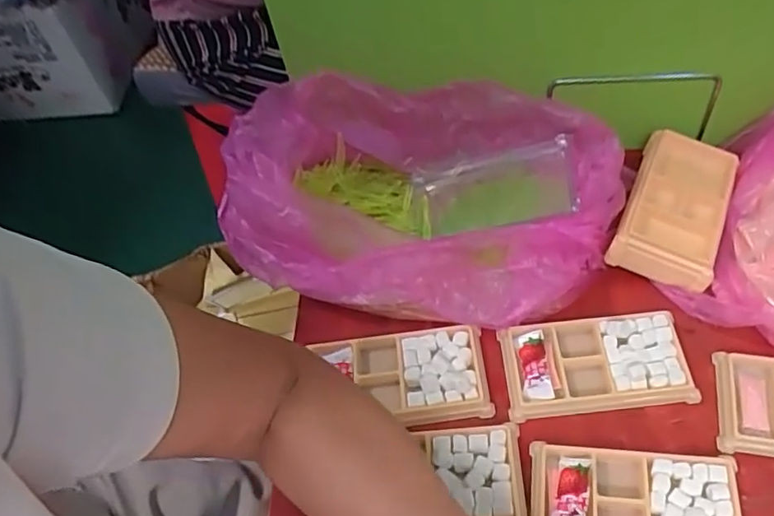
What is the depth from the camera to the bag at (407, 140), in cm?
47.9
